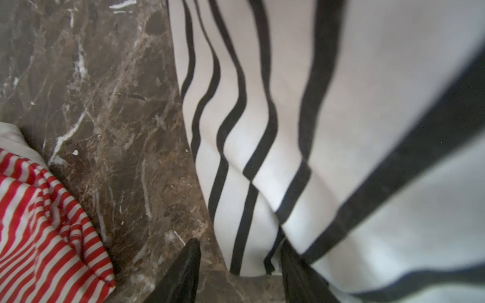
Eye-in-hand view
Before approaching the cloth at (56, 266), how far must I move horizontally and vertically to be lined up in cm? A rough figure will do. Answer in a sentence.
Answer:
Shift 13 centimetres to the left and 3 centimetres down.
